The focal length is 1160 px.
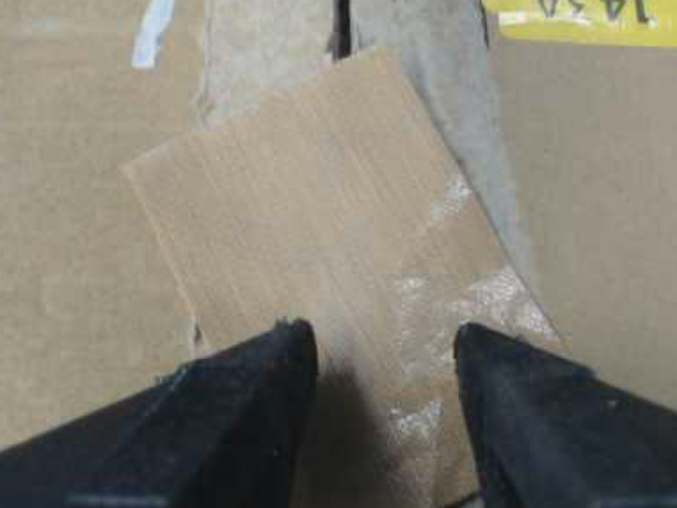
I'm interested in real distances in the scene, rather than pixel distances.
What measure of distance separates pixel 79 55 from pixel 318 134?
4.7 cm

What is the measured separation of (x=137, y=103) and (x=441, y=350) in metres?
0.070

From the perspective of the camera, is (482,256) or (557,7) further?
(557,7)

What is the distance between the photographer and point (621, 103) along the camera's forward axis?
201 mm

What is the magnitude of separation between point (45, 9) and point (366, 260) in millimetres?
80

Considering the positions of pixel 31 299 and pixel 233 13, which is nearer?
pixel 31 299

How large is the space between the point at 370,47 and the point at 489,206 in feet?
0.127

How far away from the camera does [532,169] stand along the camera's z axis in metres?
0.192

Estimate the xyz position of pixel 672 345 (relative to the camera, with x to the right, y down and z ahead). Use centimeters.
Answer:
(5.1, 1.4, 17.4)

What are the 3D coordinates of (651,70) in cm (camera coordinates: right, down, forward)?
(5.6, -3.3, 20.6)

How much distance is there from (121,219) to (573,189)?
0.074 m

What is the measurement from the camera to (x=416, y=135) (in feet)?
0.635

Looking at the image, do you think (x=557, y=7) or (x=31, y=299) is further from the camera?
(x=557, y=7)

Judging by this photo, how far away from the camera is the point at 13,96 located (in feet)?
0.663

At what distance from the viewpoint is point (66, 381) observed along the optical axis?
0.171 meters

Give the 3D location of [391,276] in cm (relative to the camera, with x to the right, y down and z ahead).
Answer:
(0.8, 0.3, 17.8)

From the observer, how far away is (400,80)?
0.656 ft

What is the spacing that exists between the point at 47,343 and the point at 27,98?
0.049m

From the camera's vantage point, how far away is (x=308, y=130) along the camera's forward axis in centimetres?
19.4

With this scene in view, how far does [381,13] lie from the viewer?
21.0 centimetres

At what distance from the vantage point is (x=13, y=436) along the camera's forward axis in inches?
6.53
